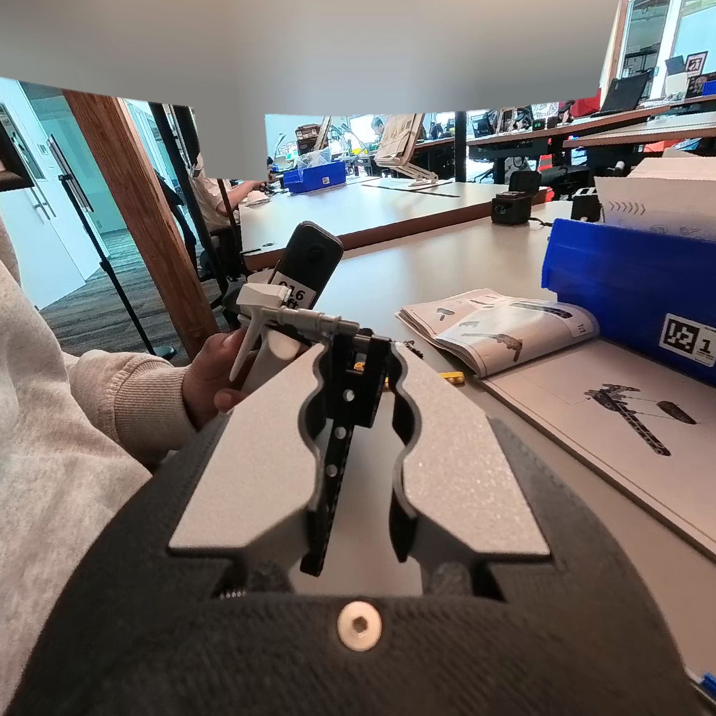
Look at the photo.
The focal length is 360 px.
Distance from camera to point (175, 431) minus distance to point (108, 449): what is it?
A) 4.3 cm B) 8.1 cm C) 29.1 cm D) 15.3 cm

A

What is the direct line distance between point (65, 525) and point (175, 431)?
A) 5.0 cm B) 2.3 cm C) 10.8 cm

C

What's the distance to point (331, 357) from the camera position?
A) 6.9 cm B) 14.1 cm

B

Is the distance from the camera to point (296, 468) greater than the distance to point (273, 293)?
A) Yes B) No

B

